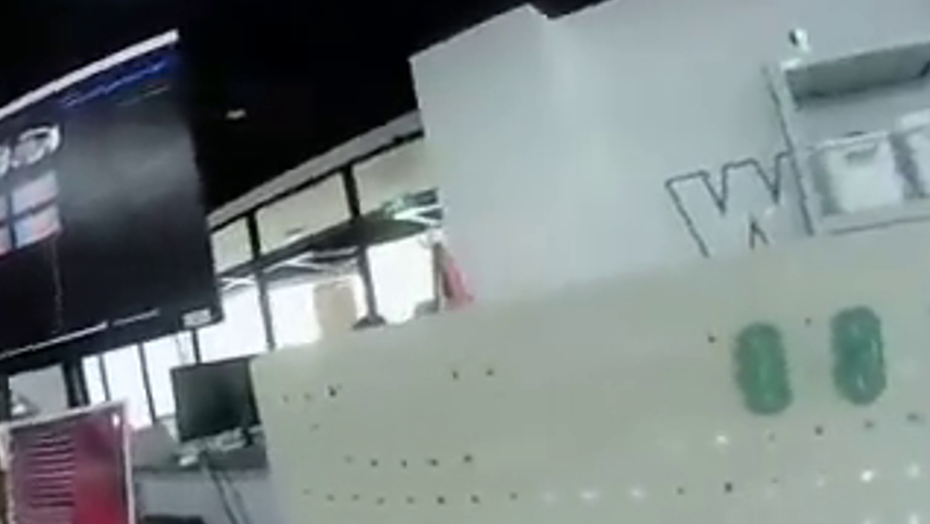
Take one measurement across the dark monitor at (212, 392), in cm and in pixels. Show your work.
Actual size ≈ 34.2 cm
Opposite edges: (209, 365), (219, 434)
Size in the image = √((219 - 209)² + (434 - 365)²) = 70 px
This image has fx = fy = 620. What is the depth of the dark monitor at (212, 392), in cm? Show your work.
Depth = focal length × actual size / size in the image = 620 × 34.2 / 70 = 302.9 cm
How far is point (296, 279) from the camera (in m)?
4.816
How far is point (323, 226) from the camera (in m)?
4.584
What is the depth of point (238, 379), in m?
2.939
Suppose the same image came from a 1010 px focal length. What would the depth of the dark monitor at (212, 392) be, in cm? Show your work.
Depth = focal length × actual size / size in the image = 1010 × 34.2 / 70 = 493.5 cm
